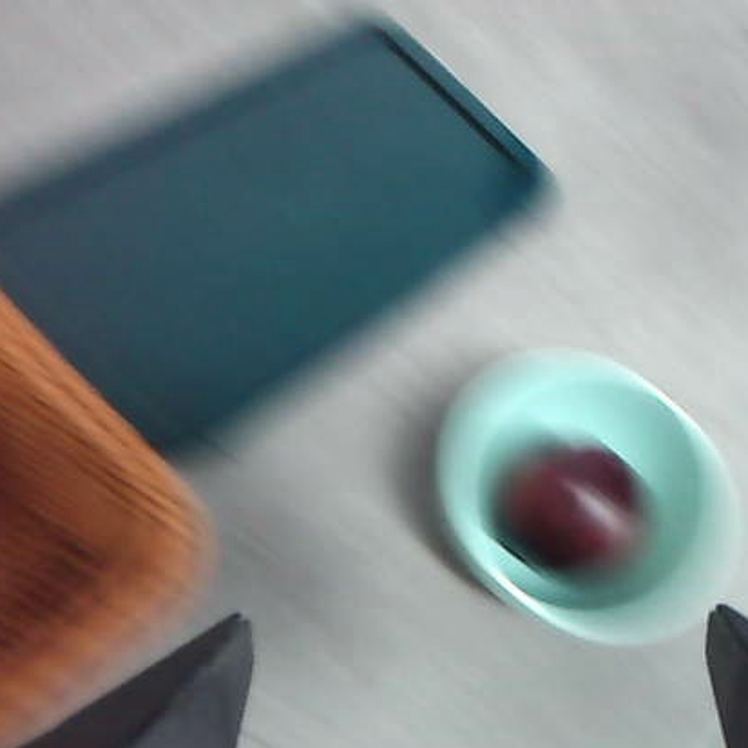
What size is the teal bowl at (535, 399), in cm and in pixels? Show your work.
Actual span ≈ 15.9 cm
Opposite edges: (445, 421), (730, 572)
Apparent span = √((730 - 445)² + (572 - 421)²) = 323 px
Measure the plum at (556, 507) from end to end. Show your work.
Actual span ≈ 6.2 cm
Opposite edges: (498, 507), (642, 507)
Apparent span = 642 - 498 = 144 px
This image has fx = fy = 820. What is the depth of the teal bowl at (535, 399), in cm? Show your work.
Distance from the camera = focal length · actual span / apparent span = 820 · 15.9 / 323 = 40.4 cm
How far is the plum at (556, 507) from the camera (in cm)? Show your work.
Distance from the camera = focal length · actual span / apparent span = 820 · 6.2 / 144 = 35.3 cm
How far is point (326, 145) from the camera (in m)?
0.43
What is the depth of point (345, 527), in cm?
35.9
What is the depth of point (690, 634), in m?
0.39
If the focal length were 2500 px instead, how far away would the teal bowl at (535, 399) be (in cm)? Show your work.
Distance from the camera = focal length · actual span / apparent span = 2500 · 15.9 / 323 = 123.1 cm
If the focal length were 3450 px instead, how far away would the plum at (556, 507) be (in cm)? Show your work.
Distance from the camera = focal length · actual span / apparent span = 3450 · 6.2 / 144 = 148.5 cm
